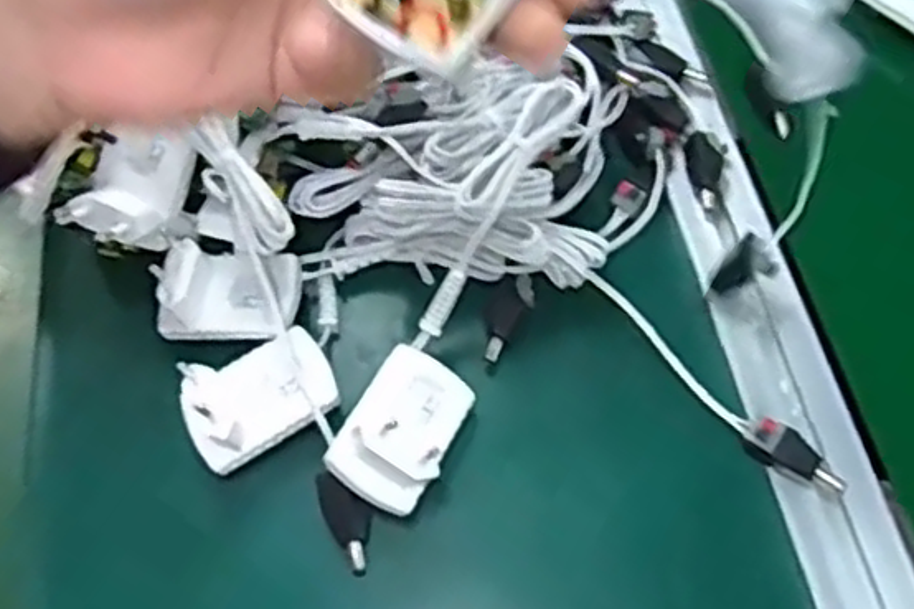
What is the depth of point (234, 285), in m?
0.411
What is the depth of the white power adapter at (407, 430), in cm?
38.3
